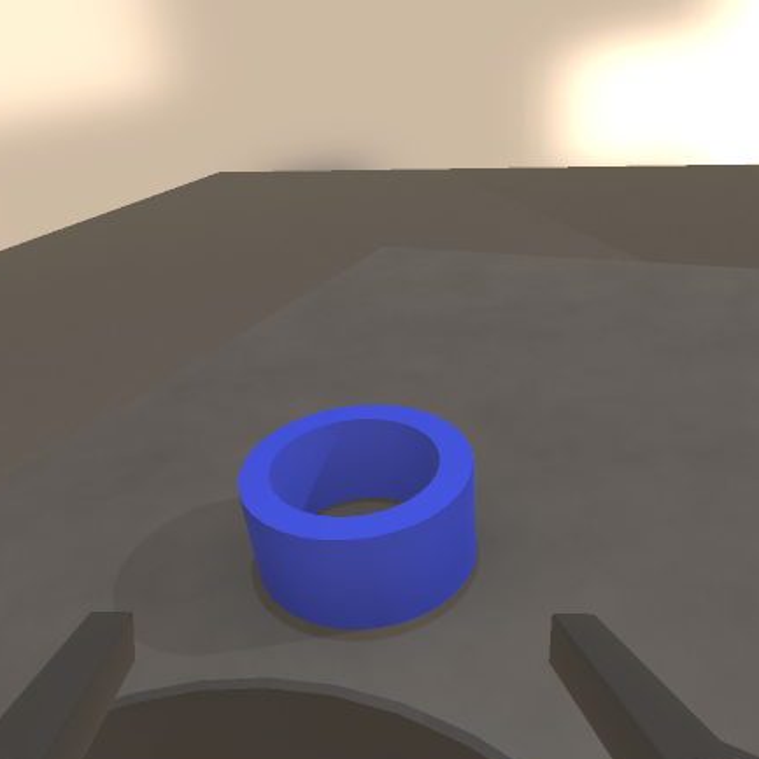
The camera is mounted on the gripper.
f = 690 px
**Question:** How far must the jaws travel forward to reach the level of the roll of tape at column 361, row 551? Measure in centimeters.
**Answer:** 11.4cm

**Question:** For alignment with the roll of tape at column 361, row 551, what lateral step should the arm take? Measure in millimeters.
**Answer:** right 11mm

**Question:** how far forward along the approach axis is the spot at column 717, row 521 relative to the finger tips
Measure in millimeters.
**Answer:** 160mm

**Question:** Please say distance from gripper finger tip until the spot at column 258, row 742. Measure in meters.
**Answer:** 0.047m

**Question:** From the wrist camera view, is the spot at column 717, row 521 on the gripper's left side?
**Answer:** no

